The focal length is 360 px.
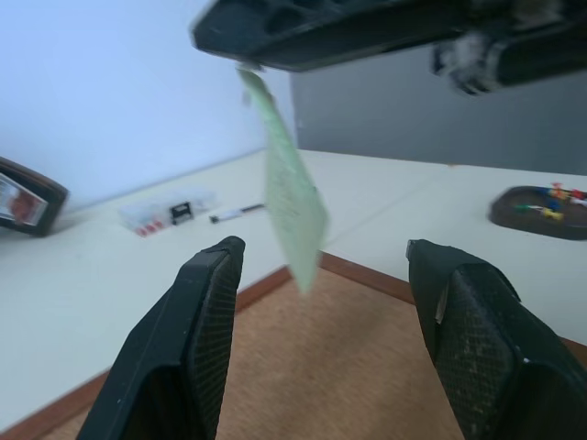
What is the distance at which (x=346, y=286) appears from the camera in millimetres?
267

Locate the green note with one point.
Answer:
(293, 211)

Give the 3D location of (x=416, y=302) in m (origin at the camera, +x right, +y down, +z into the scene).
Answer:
(0.032, 0.021, 0.094)

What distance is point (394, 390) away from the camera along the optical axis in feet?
0.58

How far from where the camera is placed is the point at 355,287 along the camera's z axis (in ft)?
0.87

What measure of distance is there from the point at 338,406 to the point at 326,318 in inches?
2.68

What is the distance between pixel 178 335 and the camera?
0.06 meters

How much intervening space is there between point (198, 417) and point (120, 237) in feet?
1.34

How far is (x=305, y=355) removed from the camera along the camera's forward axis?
205mm

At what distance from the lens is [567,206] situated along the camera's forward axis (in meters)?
0.34

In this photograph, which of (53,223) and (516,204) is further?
(53,223)

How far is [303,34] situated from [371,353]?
6.86 inches

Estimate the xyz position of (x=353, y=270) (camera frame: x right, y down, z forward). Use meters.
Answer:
(0.047, 0.039, 0.283)

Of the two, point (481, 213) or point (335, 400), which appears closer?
point (335, 400)

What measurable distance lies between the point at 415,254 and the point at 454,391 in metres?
0.04

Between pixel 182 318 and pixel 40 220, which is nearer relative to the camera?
pixel 182 318

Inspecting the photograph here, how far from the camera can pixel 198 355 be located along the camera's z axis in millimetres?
61

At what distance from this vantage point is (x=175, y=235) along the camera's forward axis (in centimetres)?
41.2
